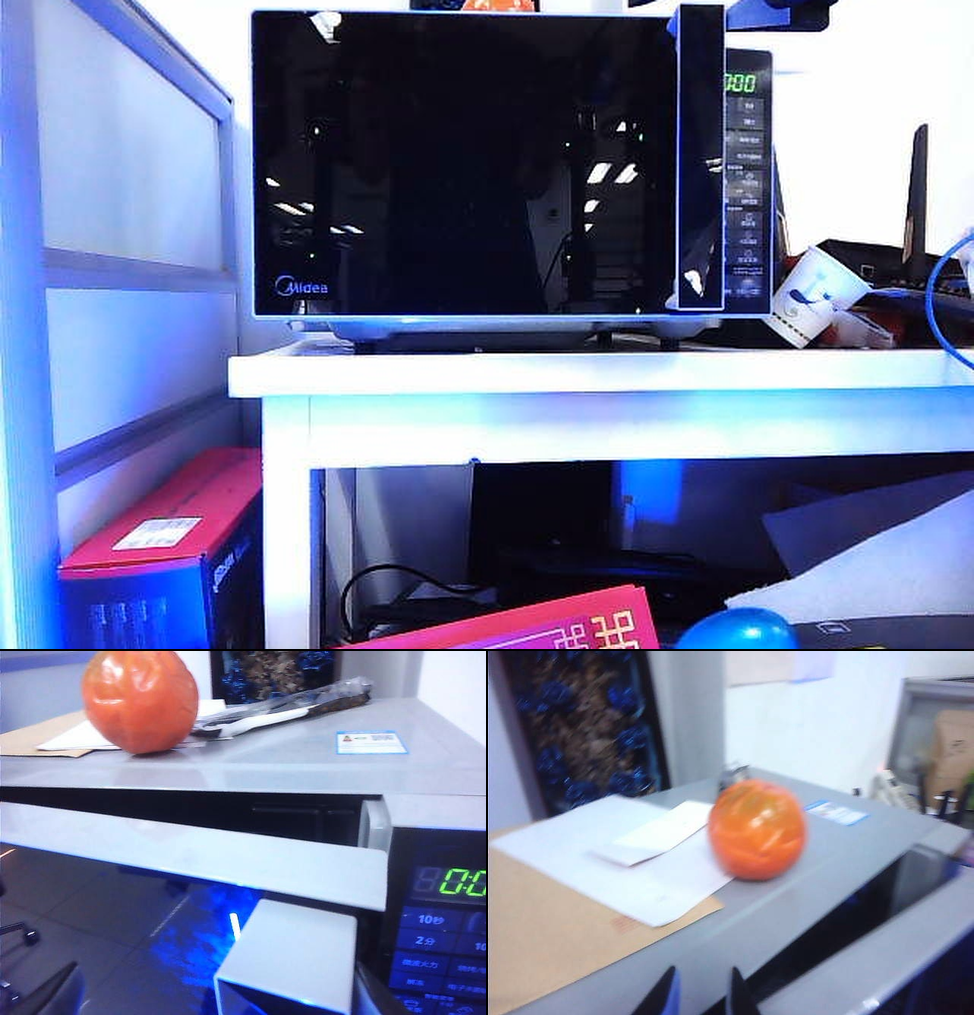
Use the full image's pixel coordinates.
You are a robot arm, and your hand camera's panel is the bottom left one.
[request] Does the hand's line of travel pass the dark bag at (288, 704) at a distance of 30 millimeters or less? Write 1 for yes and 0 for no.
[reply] 0
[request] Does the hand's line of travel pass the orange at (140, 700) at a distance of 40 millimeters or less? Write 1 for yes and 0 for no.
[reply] 0
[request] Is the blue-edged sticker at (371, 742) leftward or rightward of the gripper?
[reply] Right
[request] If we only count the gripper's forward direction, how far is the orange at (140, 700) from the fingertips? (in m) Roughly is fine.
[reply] Approx. 0.16 meters
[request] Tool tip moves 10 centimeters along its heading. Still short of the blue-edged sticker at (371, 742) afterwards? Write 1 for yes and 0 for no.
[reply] 1
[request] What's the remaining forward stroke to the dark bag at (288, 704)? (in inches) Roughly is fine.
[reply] Approx. 12 inches
